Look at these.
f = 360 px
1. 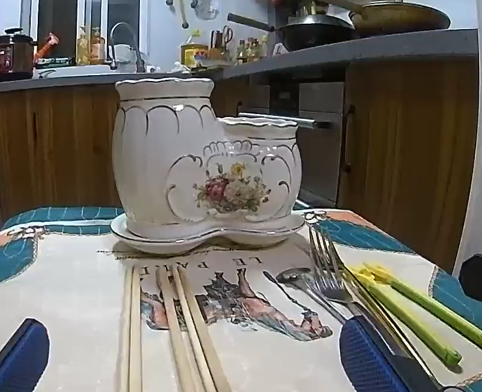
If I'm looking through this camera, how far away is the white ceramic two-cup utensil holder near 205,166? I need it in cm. 29.3
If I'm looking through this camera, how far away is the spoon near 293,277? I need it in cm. 28.7
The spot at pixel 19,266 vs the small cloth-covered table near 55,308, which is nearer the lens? small cloth-covered table near 55,308
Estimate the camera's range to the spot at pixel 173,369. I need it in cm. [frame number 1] 17.2
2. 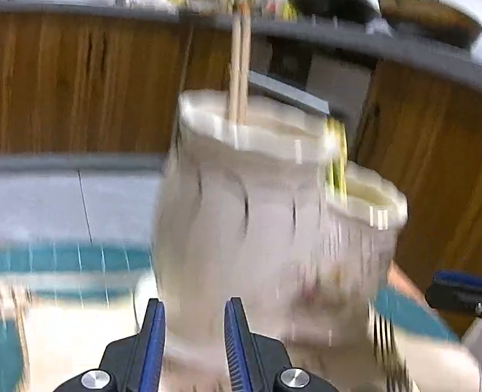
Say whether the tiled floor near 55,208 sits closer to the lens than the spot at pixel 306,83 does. No.
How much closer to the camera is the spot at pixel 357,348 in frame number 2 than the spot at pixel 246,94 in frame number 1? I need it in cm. 105.5
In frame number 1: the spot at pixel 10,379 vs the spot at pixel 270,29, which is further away spot at pixel 270,29
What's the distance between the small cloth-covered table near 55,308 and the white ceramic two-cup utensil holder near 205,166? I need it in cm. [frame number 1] 15.9
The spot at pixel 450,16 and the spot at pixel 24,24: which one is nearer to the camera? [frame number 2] spot at pixel 450,16
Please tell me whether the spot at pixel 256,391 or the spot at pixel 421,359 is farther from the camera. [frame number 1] spot at pixel 421,359
